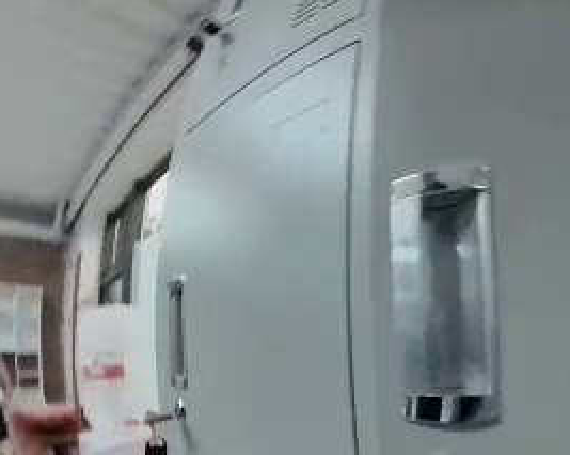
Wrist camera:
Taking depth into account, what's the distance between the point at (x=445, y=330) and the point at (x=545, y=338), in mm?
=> 48
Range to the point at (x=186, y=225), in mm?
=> 371
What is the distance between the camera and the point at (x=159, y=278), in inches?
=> 15.9
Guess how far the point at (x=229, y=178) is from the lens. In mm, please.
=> 323
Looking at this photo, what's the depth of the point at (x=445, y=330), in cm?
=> 13.2
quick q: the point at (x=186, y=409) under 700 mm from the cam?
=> Yes
